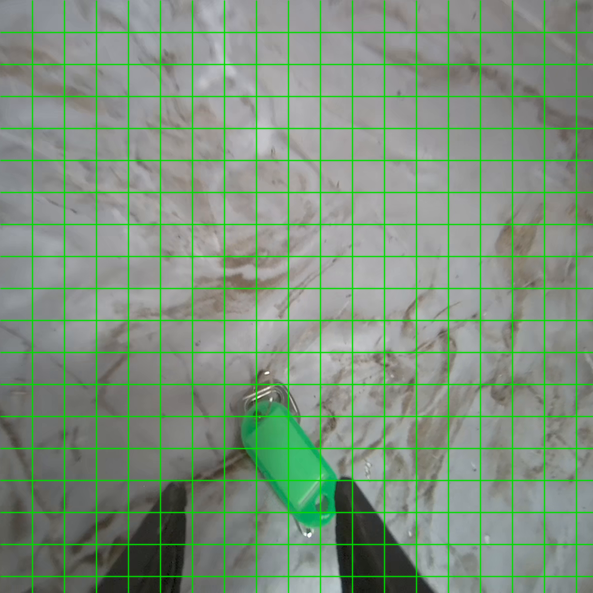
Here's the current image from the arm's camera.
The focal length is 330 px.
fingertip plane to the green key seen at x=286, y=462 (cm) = 3
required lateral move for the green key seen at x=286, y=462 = right
